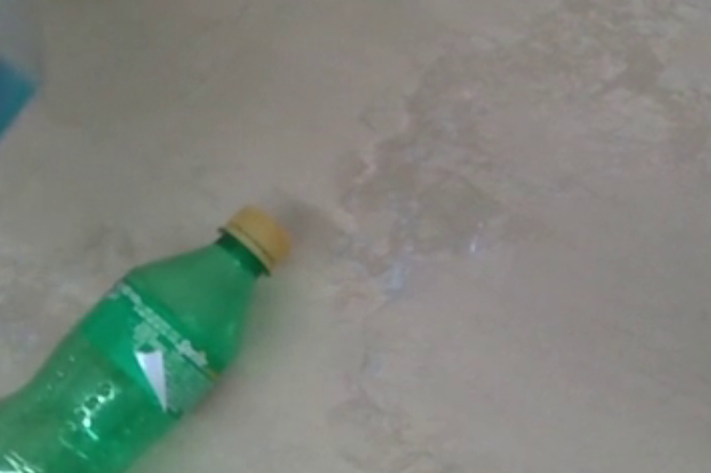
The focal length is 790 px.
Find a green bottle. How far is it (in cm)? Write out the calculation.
Position in the image: (107, 375)
Edge pixels: (83, 318), (179, 417)
Apparent size = √((179 - 83)² + (417 - 318)²) = 138 px
Real size ≈ 5.8 cm
Depth = focal length × real size / apparent size = 790 × 5.8 / 138 = 33.2 cm
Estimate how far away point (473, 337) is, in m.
0.376
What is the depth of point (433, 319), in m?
0.381
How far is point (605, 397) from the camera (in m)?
0.361
